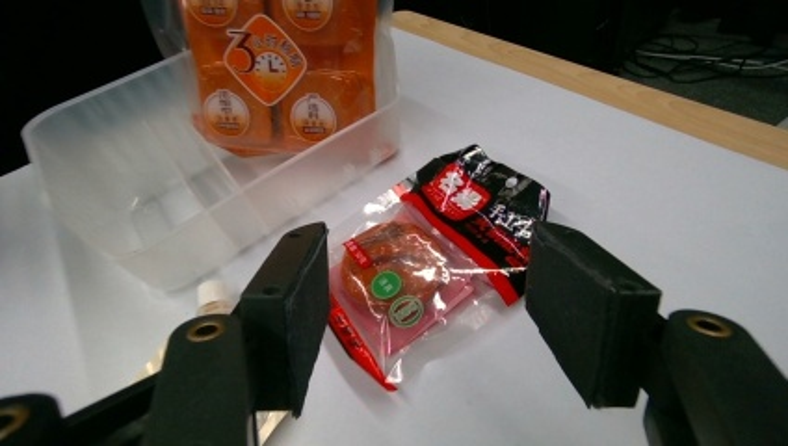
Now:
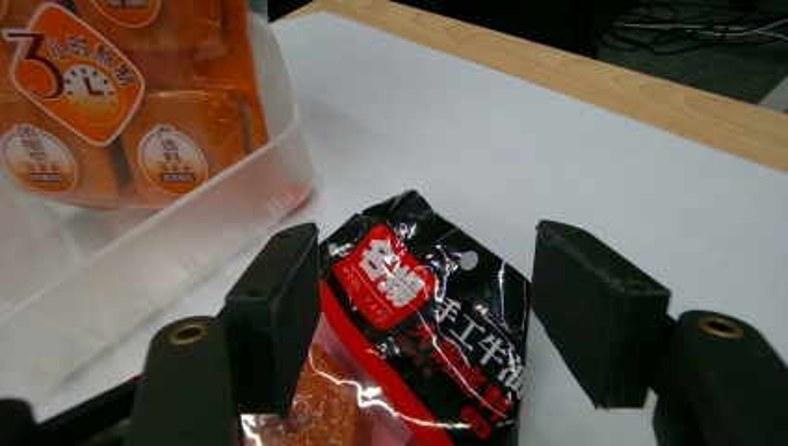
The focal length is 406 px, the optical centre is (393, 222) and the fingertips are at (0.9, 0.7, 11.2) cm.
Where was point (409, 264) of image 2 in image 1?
[472, 187]
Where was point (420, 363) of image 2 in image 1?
[480, 236]
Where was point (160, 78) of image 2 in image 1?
[317, 63]
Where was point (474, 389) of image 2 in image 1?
[515, 248]
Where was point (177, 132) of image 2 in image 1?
[320, 99]
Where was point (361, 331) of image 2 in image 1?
[442, 221]
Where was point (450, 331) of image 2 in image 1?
[499, 221]
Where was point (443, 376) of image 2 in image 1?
[494, 243]
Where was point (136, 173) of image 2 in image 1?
[287, 125]
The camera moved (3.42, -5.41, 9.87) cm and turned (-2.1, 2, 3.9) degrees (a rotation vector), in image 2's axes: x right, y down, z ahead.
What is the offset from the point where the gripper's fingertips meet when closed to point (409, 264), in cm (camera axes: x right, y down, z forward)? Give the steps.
Match in image 1: (472, 187)
Lens distortion: small
Without the rotation = (472, 187) rotated by (2.1, -2, -3.9) degrees = (455, 167)
Shift in y = 167 - 264 = -97 px
Pixels from centre = 167 - 222 = -55 px
Depth = (focal length * move down - pixels from centre * move ahead) / shift = (406 * (-5.41) - (-55) * 9.87) / (-97) = (-2196.46 - (-542.85)) / (-97) = -1653.61 / (-97) = 17.0 cm
Right of the camera = (x - centre x) * depth / focal length = (409 - 393) * 17.0 / 406 = 0.7 cm
Down from the camera = (y - centre y) * depth / focal length = (264 - 222) * 17.0 / 406 = 1.8 cm
From the fingertips = (right, down, depth) - fingertips = (0.7, 1.8, 17.0) - (0.9, 0.7, 11.2) = (-0.2, 1.1, 5.8) cm
Between the fingers? no
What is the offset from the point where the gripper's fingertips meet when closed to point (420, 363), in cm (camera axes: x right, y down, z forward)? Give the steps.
Match in image 1: (480, 236)
Lens distortion: small
Without the rotation = (480, 236) rotated by (2.1, -2, -3.9) degrees = (466, 216)
Shift in y = 216 - 363 = -147 px
Pixels from centre = 216 - 222 = -6 px
Depth = (focal length * move down - pixels from centre * move ahead) / shift = (406 * (-5.41) - (-6) * 9.87) / (-147) = (-2196.46 - (-59.22)) / (-147) = -2137.24 / (-147) = 14.5 cm
Right of the camera = (x - centre x) * depth / focal length = (420 - 393) * 14.5 / 406 = 1.0 cm
Down from the camera = (y - centre y) * depth / focal length = (363 - 222) * 14.5 / 406 = 5.0 cm
From the fingertips = (right, down, depth) - fingertips = (1.0, 5.0, 14.5) - (0.9, 0.7, 11.2) = (0.1, 4.3, 3.3) cm
Between the fingers? no
